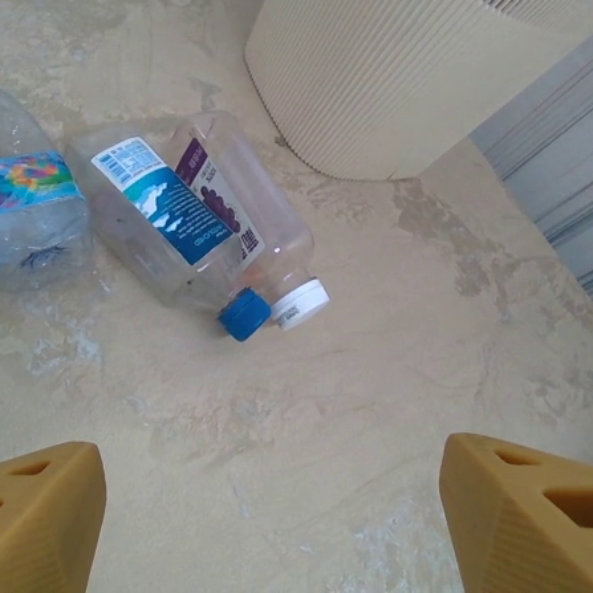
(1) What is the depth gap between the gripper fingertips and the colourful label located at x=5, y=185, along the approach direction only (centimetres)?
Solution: Approx. 19.8 cm.
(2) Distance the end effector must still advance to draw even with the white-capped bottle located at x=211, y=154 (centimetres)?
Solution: Approx. 27.8 cm.
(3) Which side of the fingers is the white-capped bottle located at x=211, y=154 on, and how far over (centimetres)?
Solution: Left 3.8 cm.
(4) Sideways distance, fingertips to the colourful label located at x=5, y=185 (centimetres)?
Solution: Left 14.1 cm.
